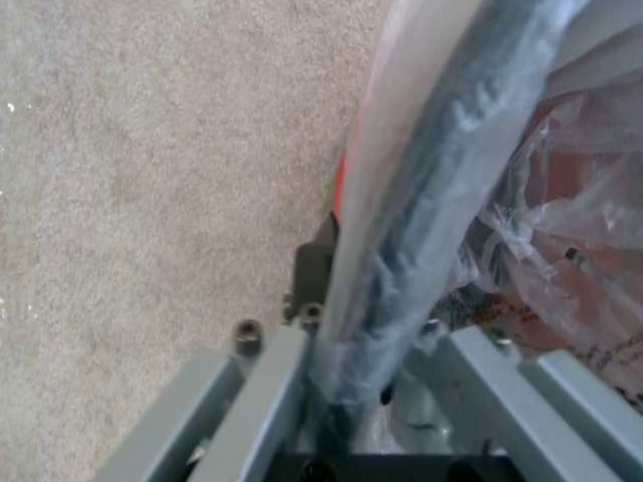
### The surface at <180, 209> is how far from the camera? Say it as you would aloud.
thirty-one centimetres

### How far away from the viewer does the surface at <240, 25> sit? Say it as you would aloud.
twenty-eight centimetres

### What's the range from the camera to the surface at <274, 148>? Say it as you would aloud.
thirty centimetres

